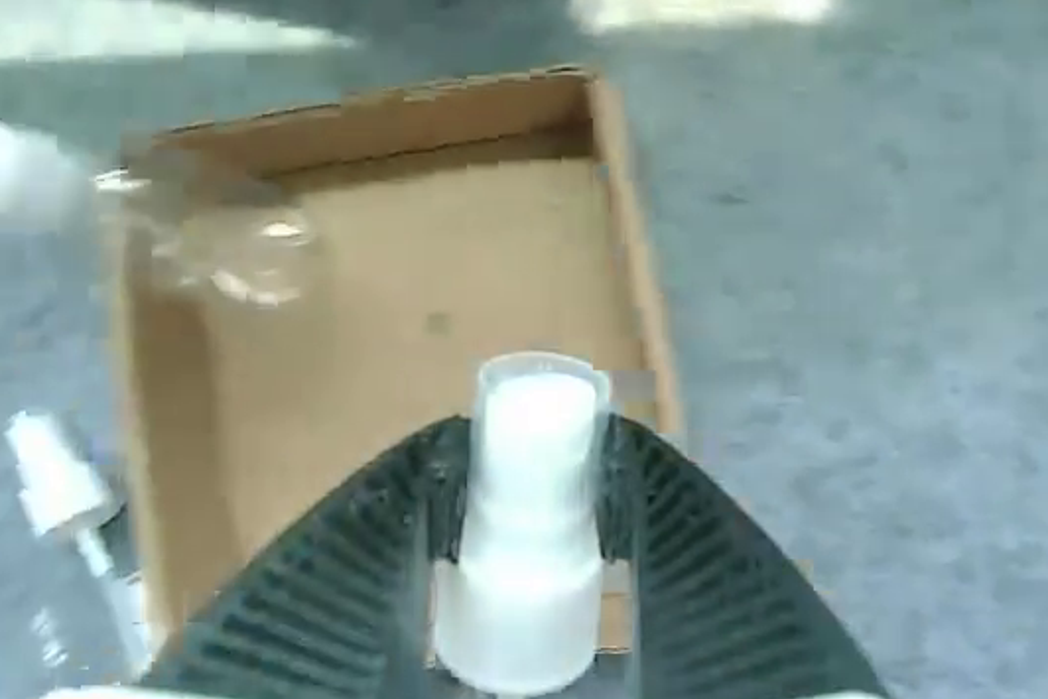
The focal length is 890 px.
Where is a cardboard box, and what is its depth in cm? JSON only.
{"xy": [471, 205], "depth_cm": 28.3}
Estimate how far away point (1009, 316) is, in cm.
26.5
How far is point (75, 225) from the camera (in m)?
0.186
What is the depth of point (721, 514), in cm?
10.5
